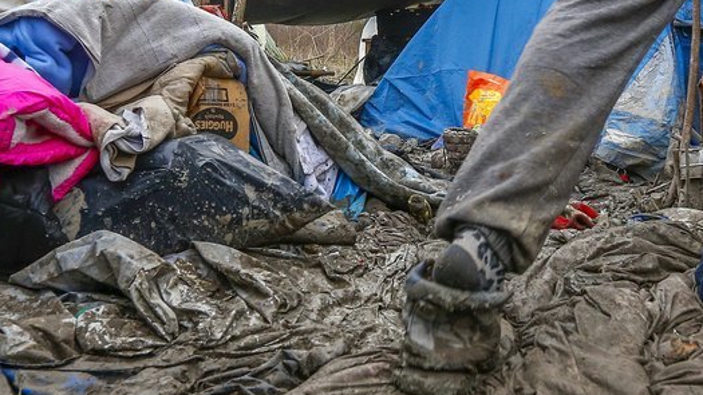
Guess how far the pink garment located at <0, 122> is from the lens. (in metres)
1.61 m

The pink garment located at <0, 122> to the grey blanket located at <162, 47>, how far, in metres?
0.52 m

I want to know how far the spot at <178, 206> is from the camera. (in metres)
1.70 m

